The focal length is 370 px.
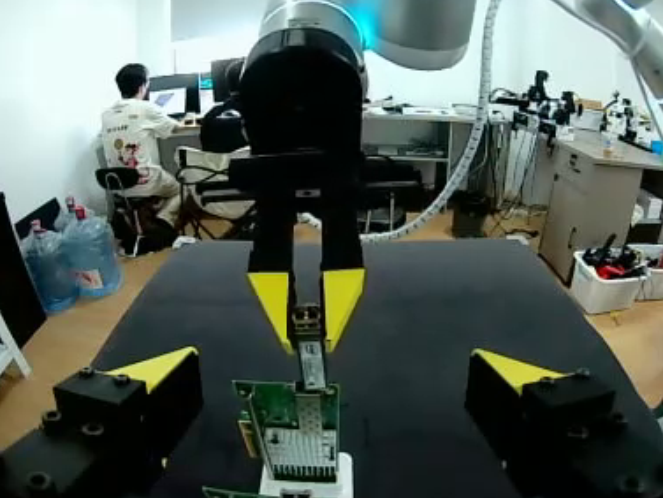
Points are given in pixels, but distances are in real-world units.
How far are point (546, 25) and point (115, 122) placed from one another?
3314 mm

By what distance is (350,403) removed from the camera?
37.0cm

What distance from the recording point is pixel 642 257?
153.9cm

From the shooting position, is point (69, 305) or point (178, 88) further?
point (178, 88)

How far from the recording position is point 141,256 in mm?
2194

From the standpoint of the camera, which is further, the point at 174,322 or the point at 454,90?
the point at 454,90

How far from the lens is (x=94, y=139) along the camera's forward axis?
232.1cm

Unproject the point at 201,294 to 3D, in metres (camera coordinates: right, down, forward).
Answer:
(-0.199, 0.072, 0.543)

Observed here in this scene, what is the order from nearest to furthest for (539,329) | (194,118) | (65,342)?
(539,329) < (65,342) < (194,118)

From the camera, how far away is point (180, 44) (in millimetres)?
2664

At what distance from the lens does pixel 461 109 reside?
252.8 centimetres

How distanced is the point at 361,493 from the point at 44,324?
1957 mm

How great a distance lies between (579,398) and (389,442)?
0.972ft

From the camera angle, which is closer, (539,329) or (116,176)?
(539,329)

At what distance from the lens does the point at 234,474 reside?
289mm

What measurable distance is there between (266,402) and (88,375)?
0.158 m

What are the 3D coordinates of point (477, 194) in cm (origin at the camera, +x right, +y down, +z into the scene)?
(110.1, -39.8, 262.0)

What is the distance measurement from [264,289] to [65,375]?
1591 millimetres

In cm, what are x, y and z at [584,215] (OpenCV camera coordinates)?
(131.7, -14.7, 159.6)

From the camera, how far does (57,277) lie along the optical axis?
1556mm

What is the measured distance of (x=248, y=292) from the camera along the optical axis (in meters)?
0.549

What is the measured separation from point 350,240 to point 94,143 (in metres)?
2.914

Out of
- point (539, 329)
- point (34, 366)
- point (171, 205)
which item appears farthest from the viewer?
point (171, 205)
